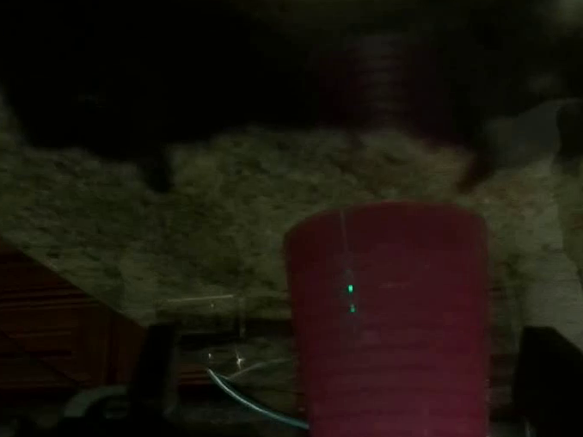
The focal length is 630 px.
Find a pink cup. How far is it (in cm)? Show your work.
Position in the image: (391, 339)
Opposite edges: (296, 341), (489, 335)
Apparent size = sqrt((489 - 296)^2 + (341 - 335)^2) = 193 px
True size ≈ 6.5 cm
Depth = focal length * true size / apparent size = 630 * 6.5 / 193 = 21.2 cm
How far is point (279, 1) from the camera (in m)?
0.128
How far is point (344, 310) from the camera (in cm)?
20.9
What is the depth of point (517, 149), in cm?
17.9
